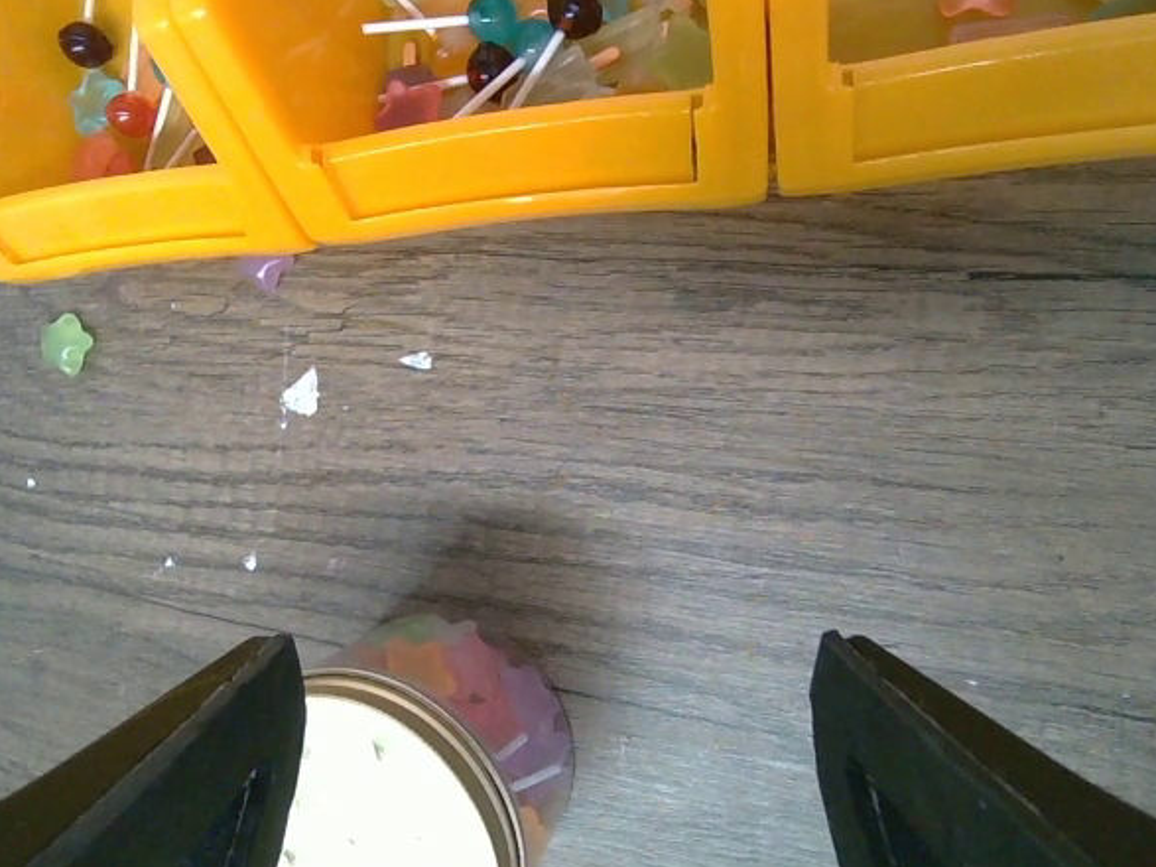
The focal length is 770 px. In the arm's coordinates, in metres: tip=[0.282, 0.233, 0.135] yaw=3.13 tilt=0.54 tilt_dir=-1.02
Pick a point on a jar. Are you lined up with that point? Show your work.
Jar: pixel (436, 771)
Spot straight below the gripper: (690, 536)
Gap right in the image: about -0.045 m
Gap up in the image: about -0.043 m
Image right, in the arm's axes = (cos(yaw), sin(yaw)) = (cos(3.13), sin(3.13)) = (-1.000, 0.012)
Image up, in the arm's axes = (-sin(yaw), cos(yaw)) = (-0.012, -1.000)
Move = gap right * image right + gap up * image up = -0.045 * (-1.000, 0.012) + (-0.043) * (-0.012, -1.000) = (0.046, 0.042) m
New position = tip + move = (0.282, 0.233) + (0.046, 0.042) = (0.328, 0.275) m
Distance to move = sqrt(0.046^2 + 0.042^2) = 0.062 m
Lined up (within 0.02 m)? 0.062 >= 0.02, so no
